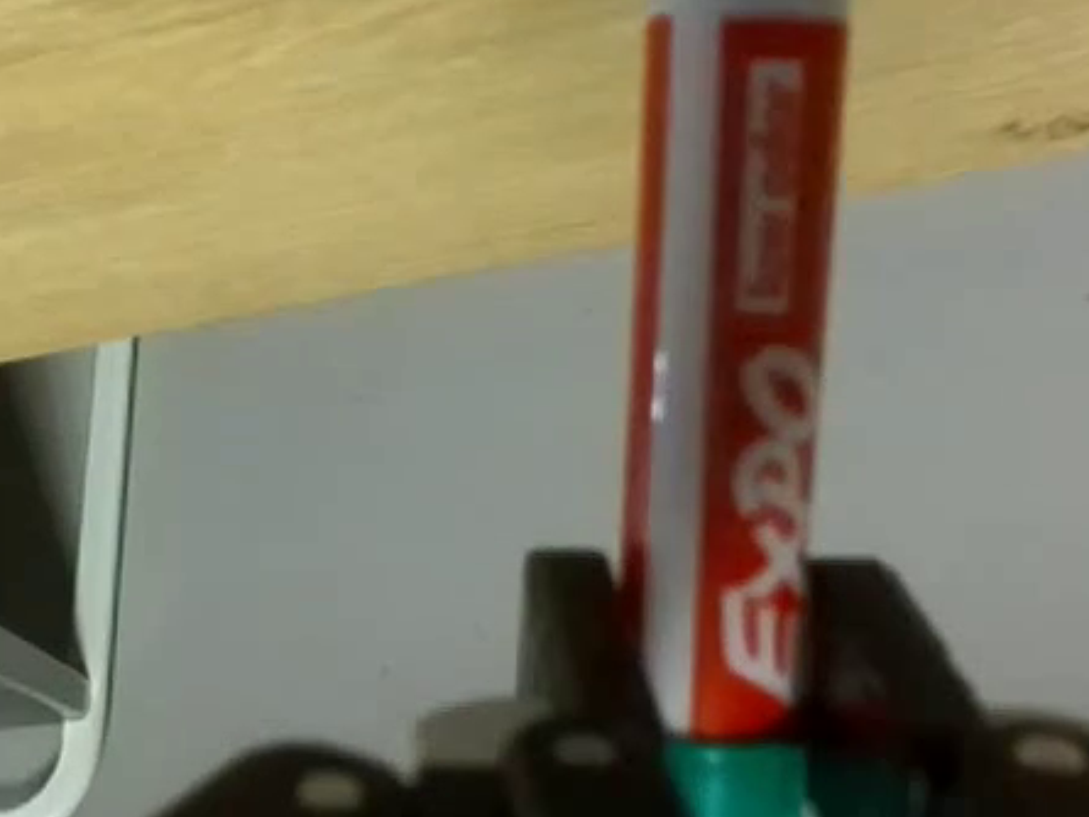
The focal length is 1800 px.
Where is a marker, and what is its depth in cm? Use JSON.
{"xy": [745, 42], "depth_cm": 15.2}
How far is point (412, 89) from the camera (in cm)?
43.0
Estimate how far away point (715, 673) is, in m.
0.158
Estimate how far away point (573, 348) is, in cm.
81.8
